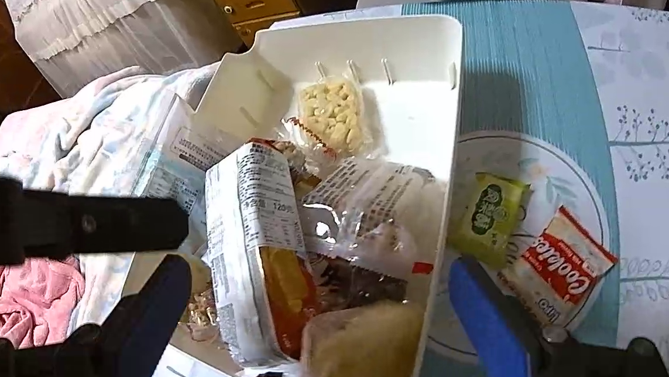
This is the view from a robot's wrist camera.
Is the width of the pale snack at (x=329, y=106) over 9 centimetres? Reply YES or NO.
NO.
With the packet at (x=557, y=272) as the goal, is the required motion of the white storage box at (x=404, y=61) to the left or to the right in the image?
Right.
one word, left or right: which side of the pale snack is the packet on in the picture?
Right.
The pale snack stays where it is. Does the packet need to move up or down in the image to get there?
Up.
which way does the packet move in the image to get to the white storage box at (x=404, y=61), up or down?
Up.
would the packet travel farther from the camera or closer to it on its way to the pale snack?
Farther.
